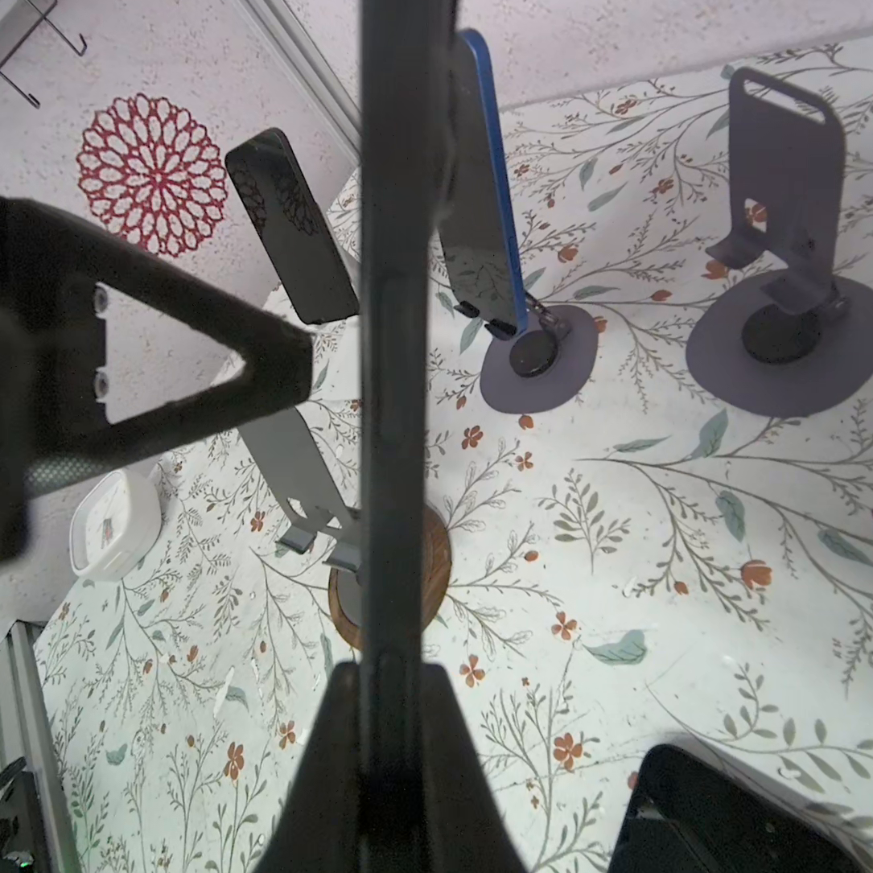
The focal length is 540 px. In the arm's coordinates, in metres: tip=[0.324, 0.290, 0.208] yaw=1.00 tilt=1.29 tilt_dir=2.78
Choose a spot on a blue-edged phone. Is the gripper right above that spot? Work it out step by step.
Blue-edged phone: pixel (479, 244)
Where the gripper would land: (684, 829)
Offset right in the image ≈ 0.004 m
Offset up in the image ≈ 0.226 m
Image right, in the arm's axes = (cos(yaw), sin(yaw)) = (cos(1.00), sin(1.00)) = (0.540, 0.841)
Image up, in the arm's axes = (-sin(yaw), cos(yaw)) = (-0.841, 0.540)
Move = offset right × image right + offset up × image up = 0.004 × (0.540, 0.841) + 0.226 × (-0.841, 0.540) = (-0.188, 0.125) m
New position = tip + move = (0.324, 0.290) + (-0.188, 0.125) = (0.136, 0.415) m
Length of the move = √((-0.188)² + 0.125²) = 0.226 m
Lined up (within 0.02 m)? 0.226 ≥ 0.02, so no
